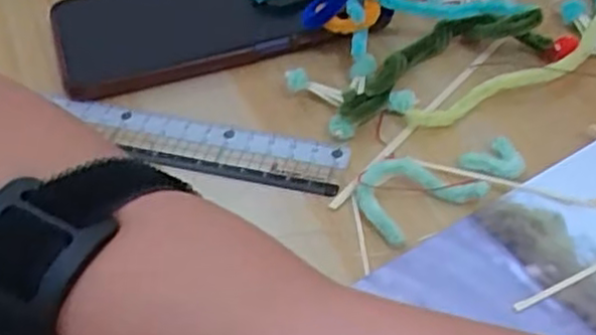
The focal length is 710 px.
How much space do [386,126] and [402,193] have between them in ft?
0.138

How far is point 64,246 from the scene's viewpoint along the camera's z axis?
0.189 meters

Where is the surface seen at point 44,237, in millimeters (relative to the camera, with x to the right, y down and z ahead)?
(-65, 18, 190)

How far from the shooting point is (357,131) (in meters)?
0.314

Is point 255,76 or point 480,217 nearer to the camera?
point 480,217

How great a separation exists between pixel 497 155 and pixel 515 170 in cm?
1.0

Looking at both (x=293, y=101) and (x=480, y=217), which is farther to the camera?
(x=293, y=101)

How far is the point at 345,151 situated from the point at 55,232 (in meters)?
0.147

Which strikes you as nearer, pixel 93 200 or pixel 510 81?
pixel 93 200

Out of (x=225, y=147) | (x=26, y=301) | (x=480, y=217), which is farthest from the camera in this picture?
(x=225, y=147)

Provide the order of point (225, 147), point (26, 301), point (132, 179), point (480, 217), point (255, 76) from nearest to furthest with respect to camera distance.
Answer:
point (26, 301) < point (132, 179) < point (480, 217) < point (225, 147) < point (255, 76)

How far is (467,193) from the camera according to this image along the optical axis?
0.284 metres

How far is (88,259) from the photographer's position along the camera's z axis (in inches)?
7.45

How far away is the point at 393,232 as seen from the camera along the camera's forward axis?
273 mm

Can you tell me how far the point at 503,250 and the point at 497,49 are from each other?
13.2 centimetres

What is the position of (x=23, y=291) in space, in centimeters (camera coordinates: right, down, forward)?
(-6.9, 3.1, 18.6)

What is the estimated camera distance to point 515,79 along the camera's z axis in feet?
1.052

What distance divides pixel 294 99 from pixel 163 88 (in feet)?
0.210

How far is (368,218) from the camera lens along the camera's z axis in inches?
10.83

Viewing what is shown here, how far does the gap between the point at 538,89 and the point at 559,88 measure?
0.011m

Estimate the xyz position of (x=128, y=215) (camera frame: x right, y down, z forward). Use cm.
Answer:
(-4.6, 1.3, 19.7)

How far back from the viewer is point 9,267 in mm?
188

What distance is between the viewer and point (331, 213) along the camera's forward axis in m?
0.287
